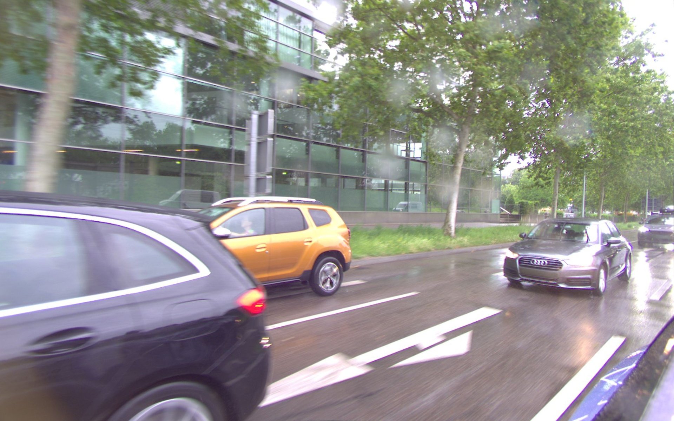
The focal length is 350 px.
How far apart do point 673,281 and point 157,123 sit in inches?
830

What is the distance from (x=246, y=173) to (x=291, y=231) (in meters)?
5.48

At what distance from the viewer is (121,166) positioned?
1565 centimetres

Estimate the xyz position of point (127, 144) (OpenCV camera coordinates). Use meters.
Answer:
(-9.31, -2.70, 15.82)

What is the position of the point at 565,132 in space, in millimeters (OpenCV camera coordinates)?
(15399, -4739, 23007)

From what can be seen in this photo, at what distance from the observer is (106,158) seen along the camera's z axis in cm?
1529

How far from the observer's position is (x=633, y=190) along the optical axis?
4837 centimetres

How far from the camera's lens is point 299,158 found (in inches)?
1304

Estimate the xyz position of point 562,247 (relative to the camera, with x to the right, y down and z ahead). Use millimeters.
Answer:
(4289, 742, 6504)

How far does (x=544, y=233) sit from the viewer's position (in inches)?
342

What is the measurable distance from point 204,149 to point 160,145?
1181cm

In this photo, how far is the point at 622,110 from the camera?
24.4m

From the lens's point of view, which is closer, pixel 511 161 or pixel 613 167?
pixel 511 161

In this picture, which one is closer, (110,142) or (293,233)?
(293,233)

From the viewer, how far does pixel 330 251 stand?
655 cm

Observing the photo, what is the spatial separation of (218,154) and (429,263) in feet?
66.5

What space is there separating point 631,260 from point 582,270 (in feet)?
10.2

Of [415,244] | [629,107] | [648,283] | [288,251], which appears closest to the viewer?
[288,251]

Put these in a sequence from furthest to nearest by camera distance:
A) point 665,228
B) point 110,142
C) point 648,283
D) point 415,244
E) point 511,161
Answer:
point 511,161 > point 665,228 > point 110,142 > point 415,244 > point 648,283

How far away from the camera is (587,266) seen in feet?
20.4

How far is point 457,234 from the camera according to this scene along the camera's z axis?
16647 millimetres

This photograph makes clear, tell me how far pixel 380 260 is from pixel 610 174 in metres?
36.9

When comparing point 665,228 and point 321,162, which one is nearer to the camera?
point 665,228
